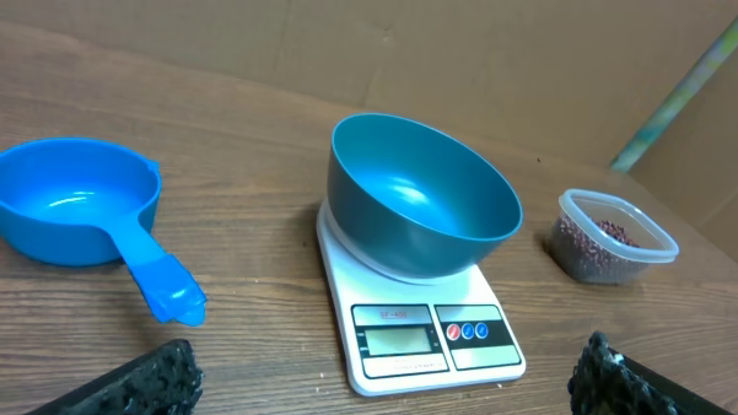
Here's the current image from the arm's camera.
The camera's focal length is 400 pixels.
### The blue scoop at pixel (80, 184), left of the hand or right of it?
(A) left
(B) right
A

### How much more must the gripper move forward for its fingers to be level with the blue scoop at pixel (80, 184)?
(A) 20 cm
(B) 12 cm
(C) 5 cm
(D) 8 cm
A

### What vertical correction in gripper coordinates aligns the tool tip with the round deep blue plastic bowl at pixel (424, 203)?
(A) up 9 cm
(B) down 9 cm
B

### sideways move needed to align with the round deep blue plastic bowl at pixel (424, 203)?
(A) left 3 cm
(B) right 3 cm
B

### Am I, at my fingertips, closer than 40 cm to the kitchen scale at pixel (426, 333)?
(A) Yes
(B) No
A

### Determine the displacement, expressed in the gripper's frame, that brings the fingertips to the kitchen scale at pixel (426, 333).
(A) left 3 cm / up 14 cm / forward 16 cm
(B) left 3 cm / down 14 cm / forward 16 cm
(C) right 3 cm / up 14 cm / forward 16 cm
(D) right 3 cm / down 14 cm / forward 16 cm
D

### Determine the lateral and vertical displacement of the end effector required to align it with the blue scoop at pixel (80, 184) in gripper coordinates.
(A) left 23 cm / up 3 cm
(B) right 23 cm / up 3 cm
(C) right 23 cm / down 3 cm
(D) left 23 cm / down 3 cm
D

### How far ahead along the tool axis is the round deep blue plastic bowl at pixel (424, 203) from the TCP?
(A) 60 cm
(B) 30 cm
B

